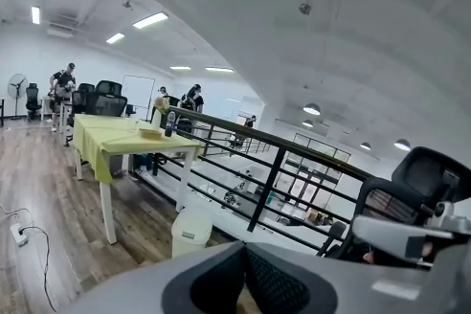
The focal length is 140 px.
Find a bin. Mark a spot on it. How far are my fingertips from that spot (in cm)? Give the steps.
Where the fingertips would meet: at (249, 238), depth ≈ 11.0 cm
Bin: at (190, 230), depth ≈ 75.6 cm
Ahead = object depth - fingertip depth = 75.6 - 11.0 = 64.6 cm
Right of the fingertips ≈ -27.9 cm
Down from the fingertips ≈ 27.4 cm
Total distance = √(ahead² + right² + down²) = √(64.6² + (-27.9)² + 27.4²) = 75.5 cm
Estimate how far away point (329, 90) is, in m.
3.70
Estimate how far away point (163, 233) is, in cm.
112.5
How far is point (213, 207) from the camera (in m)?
1.60
